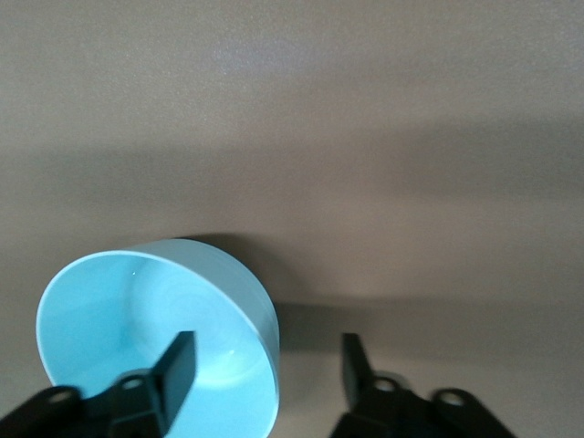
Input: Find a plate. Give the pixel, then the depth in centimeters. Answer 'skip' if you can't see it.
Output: skip
